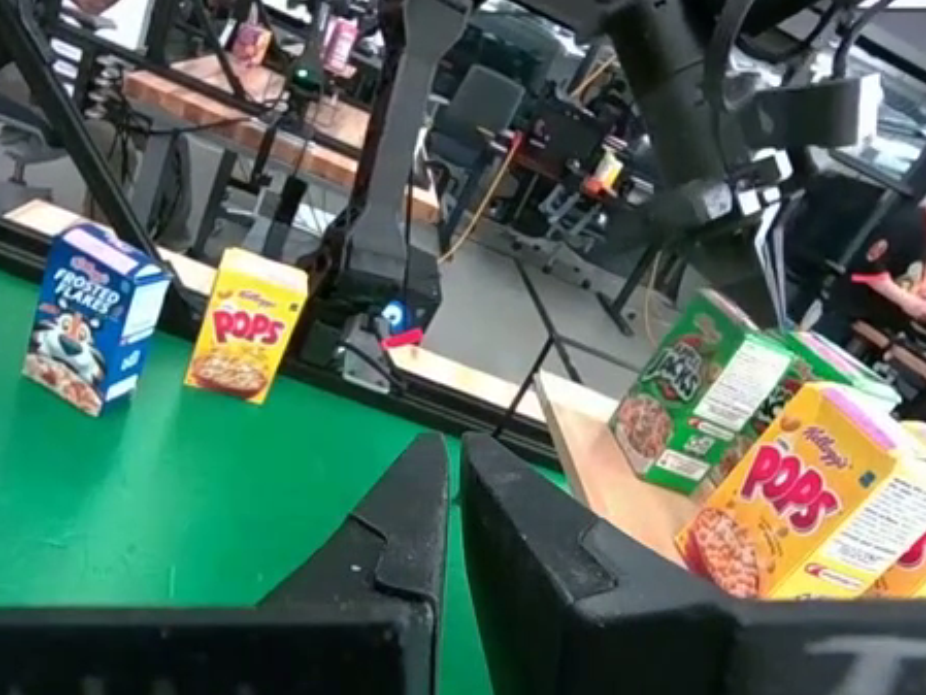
The physical width of the blue cereal box located at [106, 285] comes out to 81 mm.
Edge to edge, the green carton located at [716, 368] spans 73 mm.
The span of the blue cereal box located at [106, 285] along its longest direction is 130 mm.
The estimate for the length of the green carton located at [716, 368] is 124 mm.
